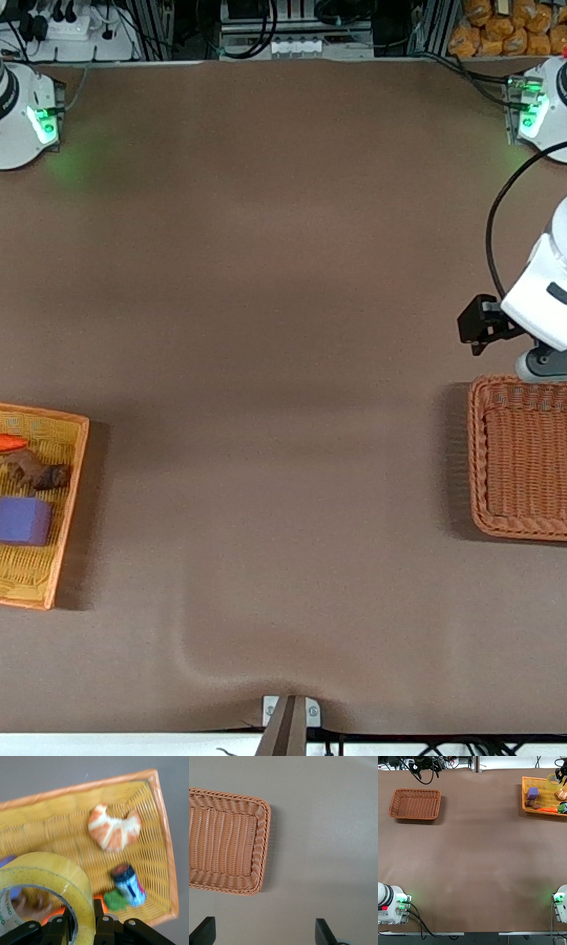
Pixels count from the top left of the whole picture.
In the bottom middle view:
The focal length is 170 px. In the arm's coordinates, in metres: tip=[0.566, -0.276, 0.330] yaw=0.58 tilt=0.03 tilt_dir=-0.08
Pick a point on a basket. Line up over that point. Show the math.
Basket: pixel (259, 843)
Where the gripper would land: (269, 872)
Error right in the picture ≈ -0.024 m
Error up in the picture ≈ 0.082 m
Picture right, in the arm's axes = (cos(yaw), sin(yaw)) = (cos(0.58), sin(0.58)) = (0.836, 0.548)
Picture up, in the arm's axes = (-sin(yaw), cos(yaw)) = (-0.548, 0.836)
Move = error right × picture right + error up × picture up = -0.024 × (0.836, 0.548) + 0.082 × (-0.548, 0.836) = (-0.065, 0.055) m
Goal = tip + move = (0.566, -0.276) + (-0.065, 0.055) = (0.501, -0.221) m
Distance to move = √((-0.065)² + 0.055²) = 0.085 m
Already lined up (within 0.02 m)? 0.085 ≥ 0.02, so no
